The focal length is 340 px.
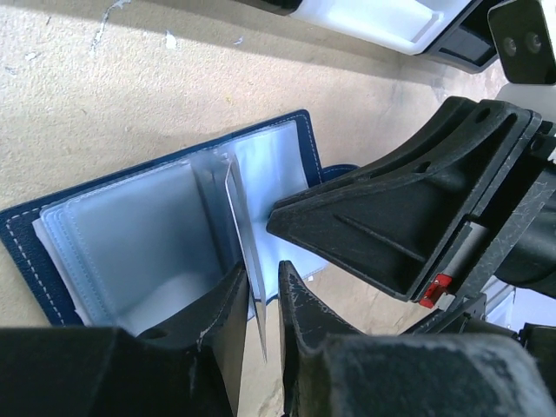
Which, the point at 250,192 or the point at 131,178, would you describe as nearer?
the point at 131,178

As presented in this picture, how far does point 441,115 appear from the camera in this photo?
0.595 feet

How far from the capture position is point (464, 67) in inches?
11.35

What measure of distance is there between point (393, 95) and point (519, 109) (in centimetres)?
14.7

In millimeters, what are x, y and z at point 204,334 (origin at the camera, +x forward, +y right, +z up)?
(71, -16, -26)

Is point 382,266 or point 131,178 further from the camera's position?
point 382,266

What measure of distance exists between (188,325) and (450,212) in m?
0.126

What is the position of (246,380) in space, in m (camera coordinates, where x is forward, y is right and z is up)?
(0.208, -0.022, -0.105)

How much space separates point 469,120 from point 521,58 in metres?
0.051

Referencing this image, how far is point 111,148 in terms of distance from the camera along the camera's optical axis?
0.137 m

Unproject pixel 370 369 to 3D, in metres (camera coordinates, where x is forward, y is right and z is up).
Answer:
(0.031, 0.008, -0.014)

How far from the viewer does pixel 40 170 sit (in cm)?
12.1

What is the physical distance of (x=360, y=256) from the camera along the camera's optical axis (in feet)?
0.563

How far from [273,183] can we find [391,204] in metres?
0.065

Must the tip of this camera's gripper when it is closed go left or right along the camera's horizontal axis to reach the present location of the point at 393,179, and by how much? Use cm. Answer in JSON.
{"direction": "right", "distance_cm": 5.9}

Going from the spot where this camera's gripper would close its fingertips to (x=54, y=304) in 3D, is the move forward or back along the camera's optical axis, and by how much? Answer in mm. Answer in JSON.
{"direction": "back", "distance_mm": 24}

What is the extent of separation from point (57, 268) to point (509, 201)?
0.609ft

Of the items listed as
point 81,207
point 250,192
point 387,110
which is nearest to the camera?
point 81,207

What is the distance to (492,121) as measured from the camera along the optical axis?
13.9 centimetres

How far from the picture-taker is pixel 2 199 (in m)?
0.115

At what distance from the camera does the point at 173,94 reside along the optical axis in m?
0.150

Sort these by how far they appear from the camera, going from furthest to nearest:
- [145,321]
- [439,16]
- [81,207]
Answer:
[439,16], [145,321], [81,207]

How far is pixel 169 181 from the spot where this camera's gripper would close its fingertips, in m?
0.056

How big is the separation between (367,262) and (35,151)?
149 mm

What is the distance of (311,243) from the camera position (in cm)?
17.4

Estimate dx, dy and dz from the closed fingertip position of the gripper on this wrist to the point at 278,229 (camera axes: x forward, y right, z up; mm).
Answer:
(26, 6, 15)

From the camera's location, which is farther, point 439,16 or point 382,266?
point 439,16
